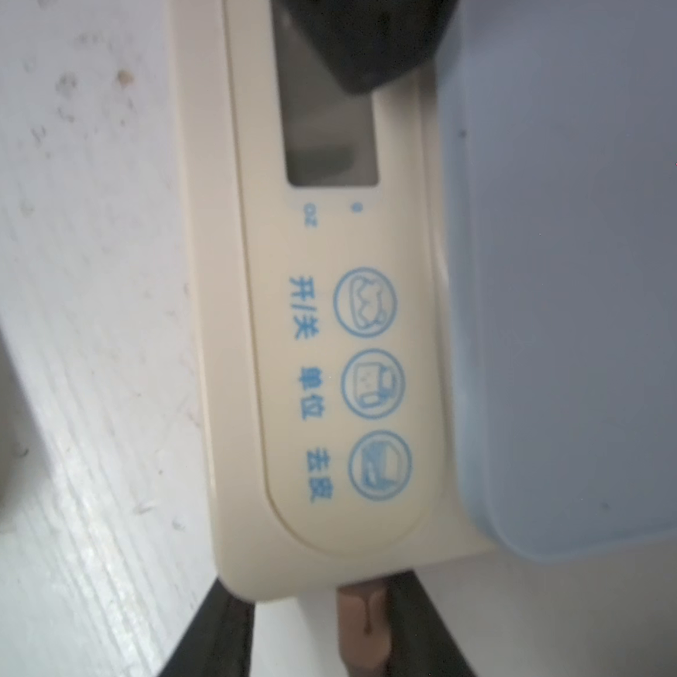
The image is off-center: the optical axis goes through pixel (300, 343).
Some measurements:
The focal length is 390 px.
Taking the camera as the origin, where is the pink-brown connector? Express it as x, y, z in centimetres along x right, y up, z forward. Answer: [1.0, -5.2, 7.7]
